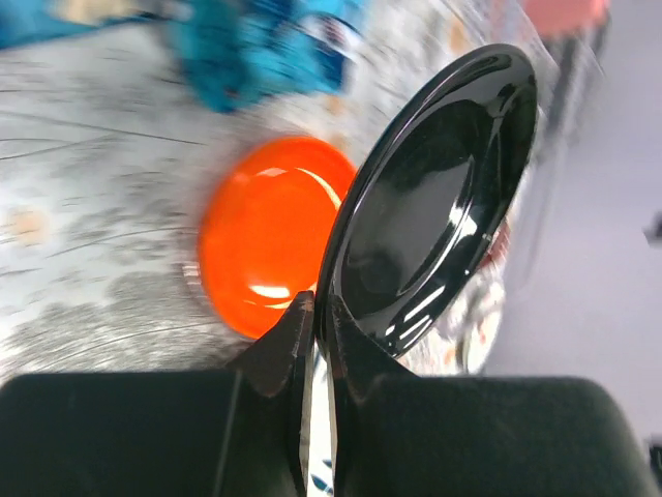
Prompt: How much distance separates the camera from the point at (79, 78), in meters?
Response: ~0.190 meters

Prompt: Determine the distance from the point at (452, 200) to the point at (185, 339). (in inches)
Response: ~7.6 inches

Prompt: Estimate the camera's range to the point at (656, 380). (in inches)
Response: ~31.1 inches

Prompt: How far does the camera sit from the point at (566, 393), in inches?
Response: ~1.3 inches

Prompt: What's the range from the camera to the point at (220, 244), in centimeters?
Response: ~26.1 centimeters

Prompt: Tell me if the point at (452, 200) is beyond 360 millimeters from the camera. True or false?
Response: false

